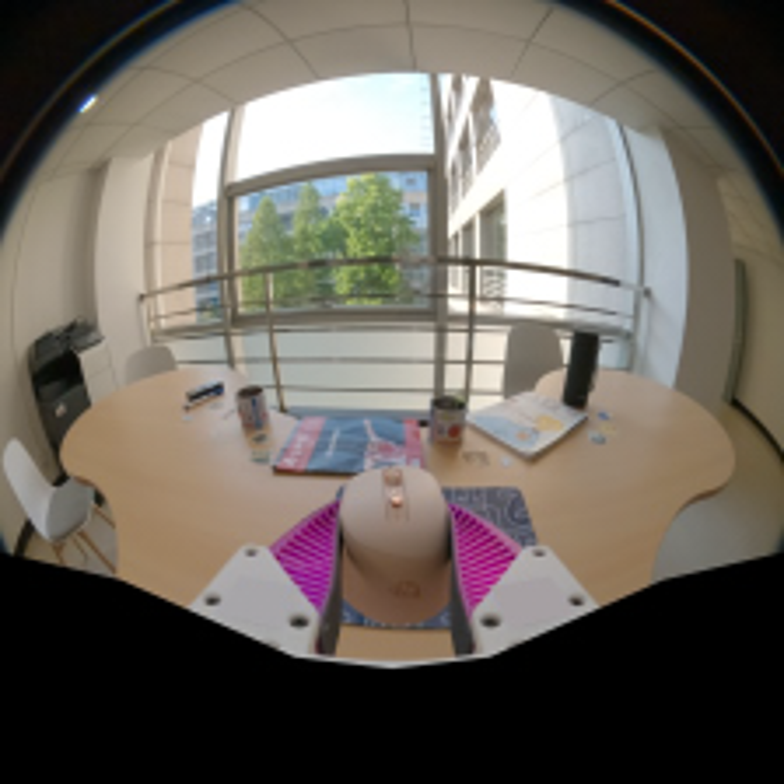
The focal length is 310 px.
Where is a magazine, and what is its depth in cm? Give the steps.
Location: (316, 446)
Edge pixels: (285, 446), (421, 446)
Span in pixels = 421 − 285 = 136 px
Physical span ≈ 27.8 cm
Distance = focal length × physical span ÷ span in pixels = 310 × 27.8 ÷ 136 = 63.4 cm
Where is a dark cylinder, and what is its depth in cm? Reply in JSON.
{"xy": [582, 358], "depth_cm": 69.5}
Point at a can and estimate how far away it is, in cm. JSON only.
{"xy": [446, 414], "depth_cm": 57.2}
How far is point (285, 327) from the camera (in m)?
2.056
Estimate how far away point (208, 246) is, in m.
2.025
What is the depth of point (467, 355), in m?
1.882
